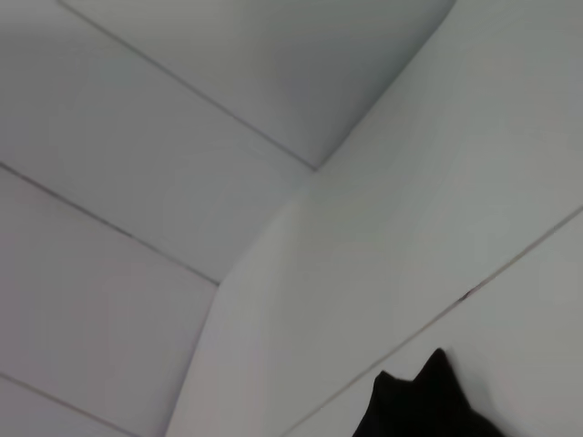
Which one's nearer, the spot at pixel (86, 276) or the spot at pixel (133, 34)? spot at pixel (133, 34)
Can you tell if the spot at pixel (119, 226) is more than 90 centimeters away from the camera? Yes
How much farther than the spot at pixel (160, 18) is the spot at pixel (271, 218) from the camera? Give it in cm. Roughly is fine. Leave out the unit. 22
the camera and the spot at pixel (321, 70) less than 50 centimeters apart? No
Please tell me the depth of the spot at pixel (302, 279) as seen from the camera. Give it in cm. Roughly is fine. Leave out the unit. 79
